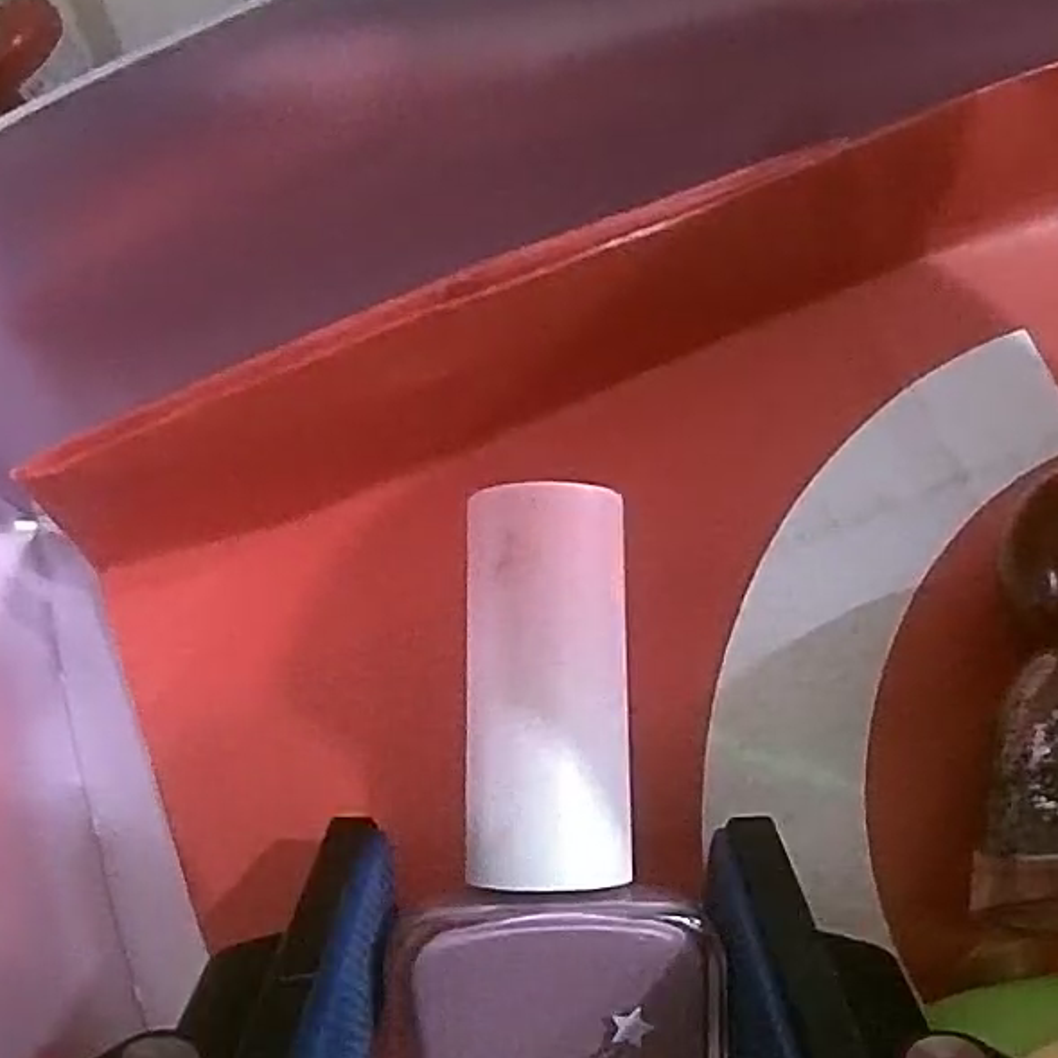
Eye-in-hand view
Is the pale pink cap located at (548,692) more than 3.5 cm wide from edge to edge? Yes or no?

no

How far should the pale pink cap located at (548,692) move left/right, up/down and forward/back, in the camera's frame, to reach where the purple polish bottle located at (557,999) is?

right by 0.1 cm, down by 3.0 cm, back by 1.5 cm

